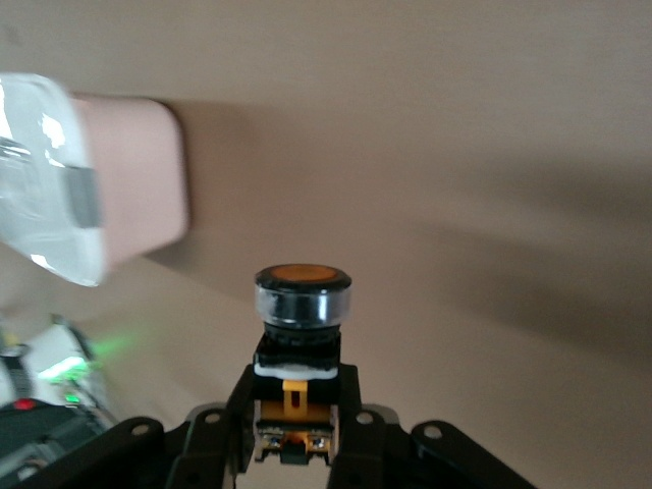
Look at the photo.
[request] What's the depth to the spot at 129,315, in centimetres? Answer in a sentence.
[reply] The distance from the camera to the spot at 129,315 is 76.6 centimetres.
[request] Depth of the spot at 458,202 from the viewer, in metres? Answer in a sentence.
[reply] Looking through the camera, the spot at 458,202 is about 0.334 metres away.
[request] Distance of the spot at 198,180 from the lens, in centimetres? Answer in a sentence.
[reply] The spot at 198,180 lies at roughly 52.9 centimetres from the camera.
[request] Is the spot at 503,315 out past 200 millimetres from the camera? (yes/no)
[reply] yes
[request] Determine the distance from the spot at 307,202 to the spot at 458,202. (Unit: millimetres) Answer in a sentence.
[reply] The distance from the spot at 307,202 to the spot at 458,202 is 166 millimetres.
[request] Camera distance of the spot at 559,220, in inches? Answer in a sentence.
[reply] The spot at 559,220 lies at roughly 11.6 inches from the camera.
